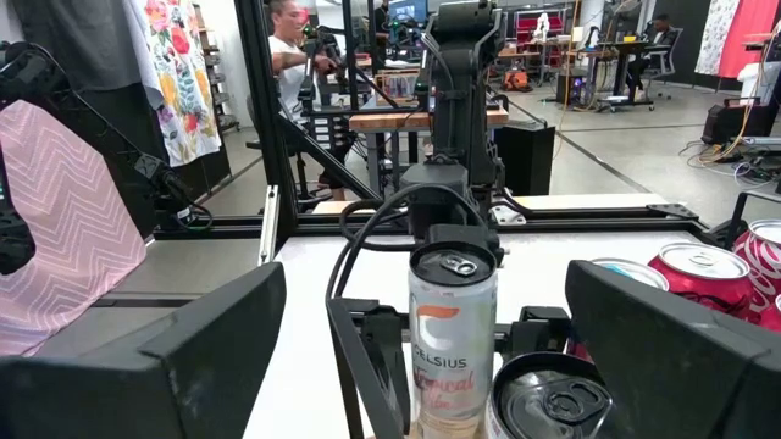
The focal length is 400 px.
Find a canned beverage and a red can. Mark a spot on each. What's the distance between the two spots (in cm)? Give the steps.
Canned beverage: at (452, 266), depth: about 25.2 cm
Red can: at (705, 273), depth: about 27.8 cm
Gap in the image plane: about 18.3 cm
Depth gap = 27.8 - 25.2 = 2.6 cm
Distance = sqrt(gap in the image plane^2 + depth gap^2) = sqrt(18.3^2 + 2.6^2) = 18.5 cm
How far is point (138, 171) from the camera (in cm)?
74.1
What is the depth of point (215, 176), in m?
3.934
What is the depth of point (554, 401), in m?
0.153
